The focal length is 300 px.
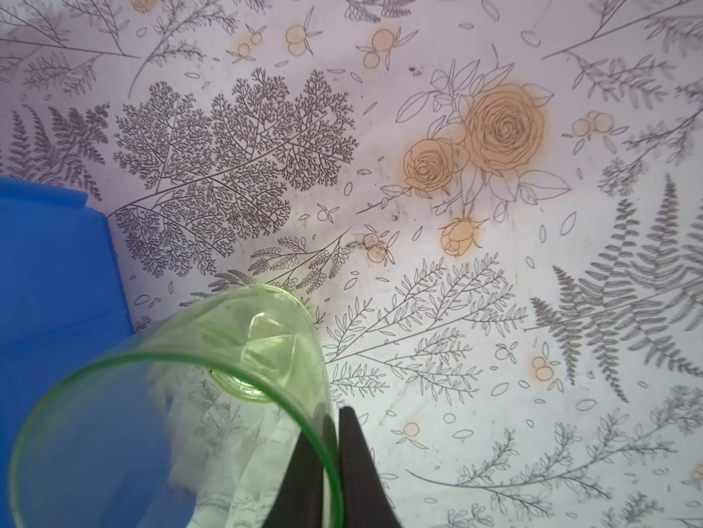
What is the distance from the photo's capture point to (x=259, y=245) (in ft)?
0.562

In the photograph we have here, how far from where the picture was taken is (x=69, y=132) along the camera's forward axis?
169mm

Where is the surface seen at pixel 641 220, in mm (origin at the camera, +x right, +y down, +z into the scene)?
(148, -21, 163)

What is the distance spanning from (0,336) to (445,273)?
195mm

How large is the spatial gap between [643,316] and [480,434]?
0.339 ft

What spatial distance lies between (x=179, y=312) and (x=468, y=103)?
0.200 metres

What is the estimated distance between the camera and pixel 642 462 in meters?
0.175

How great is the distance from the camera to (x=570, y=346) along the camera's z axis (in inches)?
6.71

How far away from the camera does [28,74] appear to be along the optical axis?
167mm

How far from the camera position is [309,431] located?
3.17 inches

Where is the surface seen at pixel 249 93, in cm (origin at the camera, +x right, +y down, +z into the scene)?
(-5.9, -9.1, 16.4)

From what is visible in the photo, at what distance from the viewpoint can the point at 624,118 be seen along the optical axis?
159mm

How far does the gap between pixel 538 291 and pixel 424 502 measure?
0.435ft

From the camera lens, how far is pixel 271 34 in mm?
160
